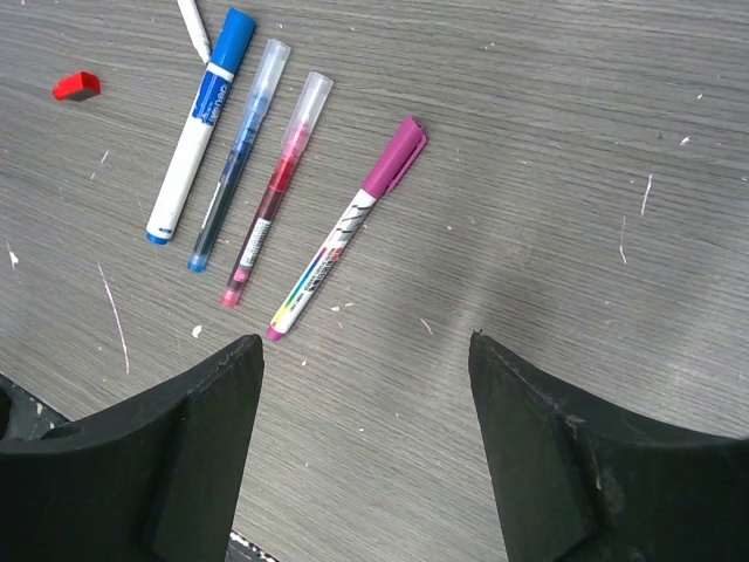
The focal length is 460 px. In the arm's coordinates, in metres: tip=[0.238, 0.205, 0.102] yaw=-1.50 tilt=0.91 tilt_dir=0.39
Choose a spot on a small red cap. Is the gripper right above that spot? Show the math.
Small red cap: at (78, 87)
Going straight down, the gripper lands at: (431, 316)
Gap right in the image ≈ -0.231 m
Gap up in the image ≈ 0.145 m
Image right, in the arm's axes = (cos(yaw), sin(yaw)) = (cos(-1.50), sin(-1.50)) = (0.071, -0.997)
Image up, in the arm's axes = (-sin(yaw), cos(yaw)) = (0.997, 0.071)
Move = gap right × image right + gap up × image up = -0.231 × (0.071, -0.997) + 0.145 × (0.997, 0.071) = (0.128, 0.241) m
Target = tip + move = (0.238, 0.205) + (0.128, 0.241) = (0.366, 0.446) m
Length of the move = √(0.128² + 0.241²) = 0.273 m
Lined up (within 0.02 m)? 0.273 ≥ 0.02, so no
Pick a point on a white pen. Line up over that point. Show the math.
White pen: at (191, 26)
Going straight down, the gripper lands at: (431, 316)
Gap right in the image ≈ -0.140 m
Gap up in the image ≈ 0.167 m
Image right, in the arm's axes = (cos(yaw), sin(yaw)) = (cos(-1.50), sin(-1.50)) = (0.071, -0.997)
Image up, in the arm's axes = (-sin(yaw), cos(yaw)) = (0.997, 0.071)
Move = gap right × image right + gap up × image up = -0.140 × (0.071, -0.997) + 0.167 × (0.997, 0.071) = (0.157, 0.151) m
Target = tip + move = (0.238, 0.205) + (0.157, 0.151) = (0.395, 0.356) m
Length of the move = √(0.157² + 0.151²) = 0.218 m
Already lined up (within 0.02 m)? 0.218 ≥ 0.02, so no
